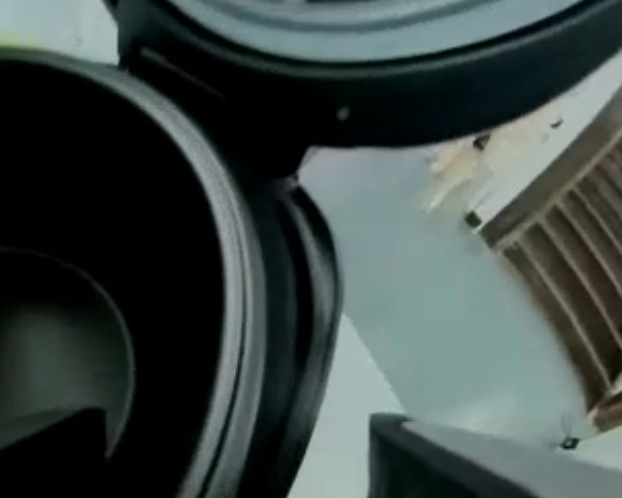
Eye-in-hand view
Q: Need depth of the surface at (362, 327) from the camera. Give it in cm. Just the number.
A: 113.0
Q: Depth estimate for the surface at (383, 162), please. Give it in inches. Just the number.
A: 80.5
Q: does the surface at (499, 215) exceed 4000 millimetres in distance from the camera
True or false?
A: False.
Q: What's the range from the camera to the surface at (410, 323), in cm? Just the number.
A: 123.5
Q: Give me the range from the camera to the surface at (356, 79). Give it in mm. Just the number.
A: 100
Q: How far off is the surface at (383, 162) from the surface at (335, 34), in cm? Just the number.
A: 206.2
